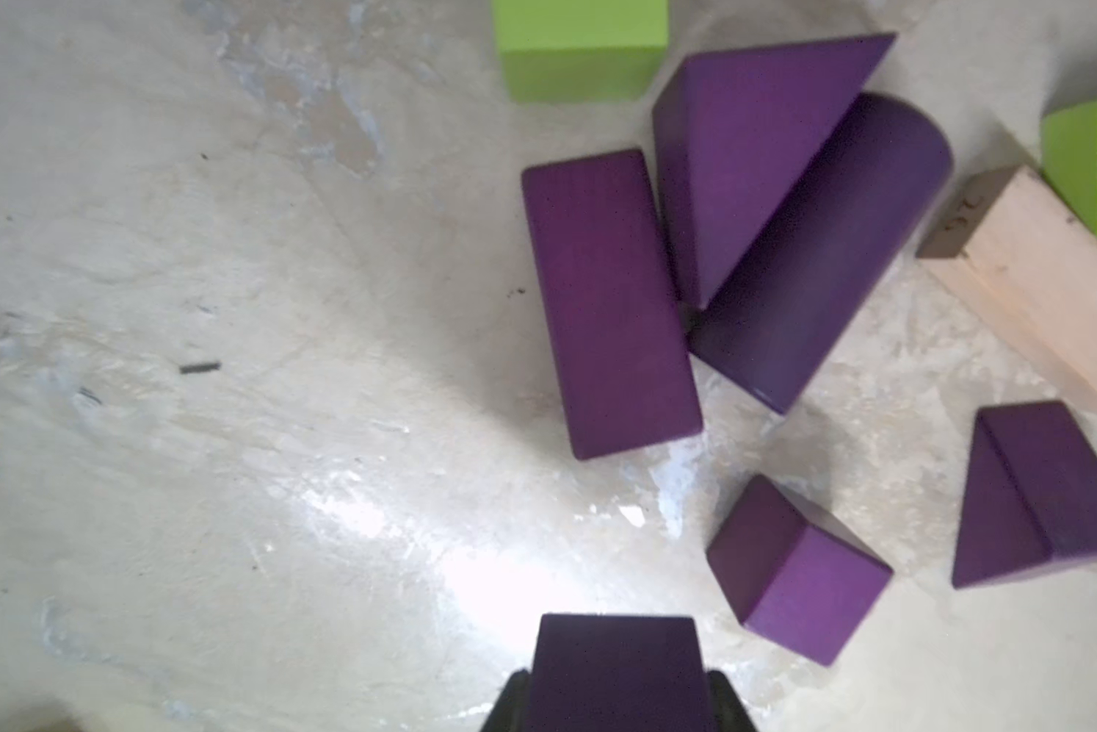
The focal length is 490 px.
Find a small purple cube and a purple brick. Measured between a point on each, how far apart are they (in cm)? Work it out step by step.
Small purple cube: pixel (801, 580), depth ≈ 11.7 cm
Purple brick: pixel (595, 234), depth ≈ 10.8 cm
Gap across the image ≈ 8.8 cm
Depth gap = 11.7 − 10.8 = 0.9 cm
Total distance = √(gap across the image² + depth gap²) = √(8.8² + 0.9²) = 8.8 cm
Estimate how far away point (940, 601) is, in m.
0.16
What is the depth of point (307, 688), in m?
0.14
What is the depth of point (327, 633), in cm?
13.8
